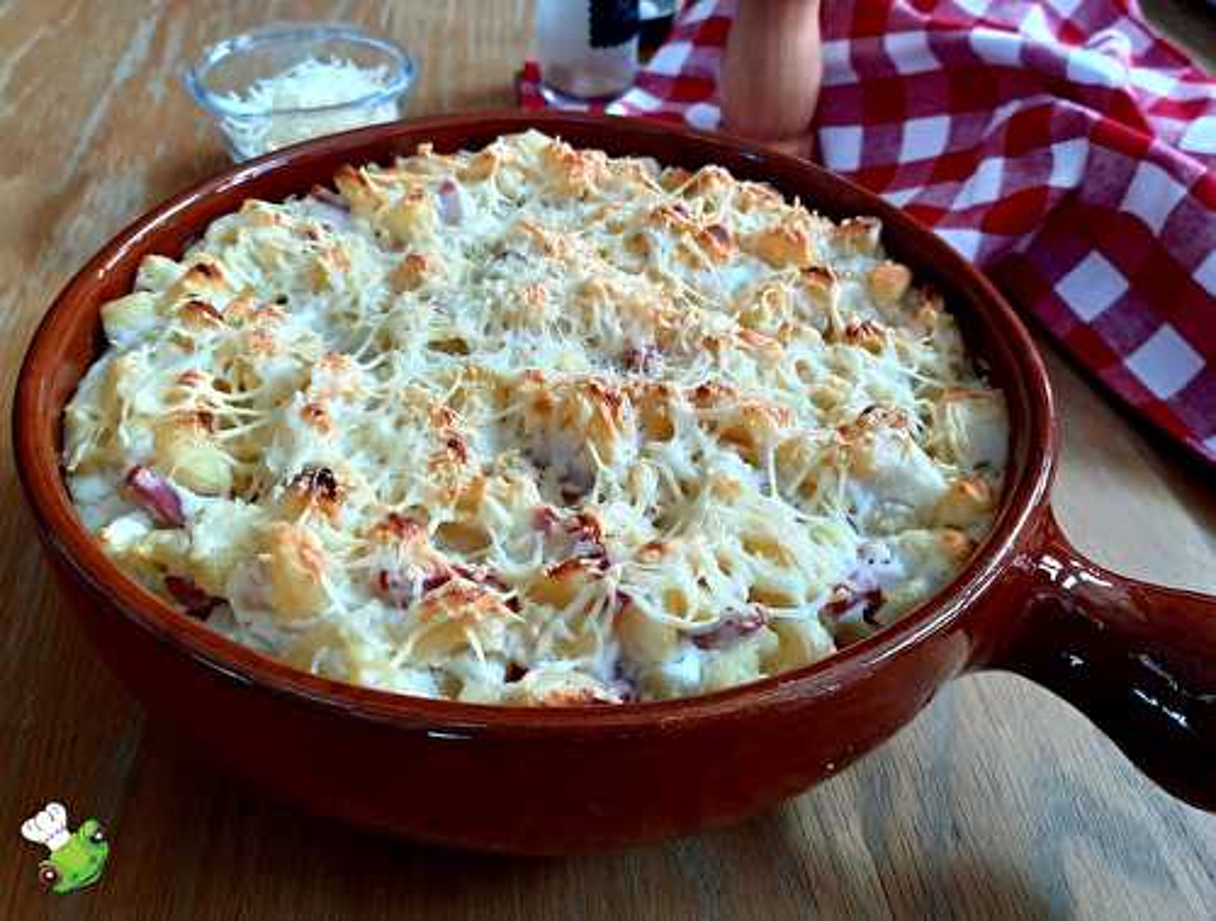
Query: Is the glass bowl near (x=297, y=117) more in the foreground than the glazed ceramic dish rim?
A: No
B: Yes
Result: A
Query: Is the surface at (x=1132, y=275) more in the foreground than the surface at (x=373, y=258)?
A: Yes
B: No
Result: B
Query: Is the surface at (x=918, y=166) more in the foreground than the surface at (x=241, y=224)?
A: Yes
B: No
Result: B
